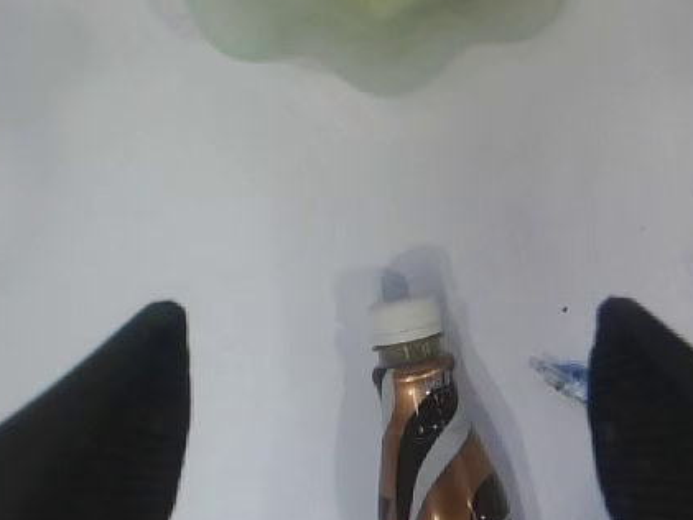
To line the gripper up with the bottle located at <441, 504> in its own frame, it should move 2.4 centimetres right and 18.2 centimetres down.
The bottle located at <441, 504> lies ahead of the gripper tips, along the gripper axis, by 15.5 centimetres.
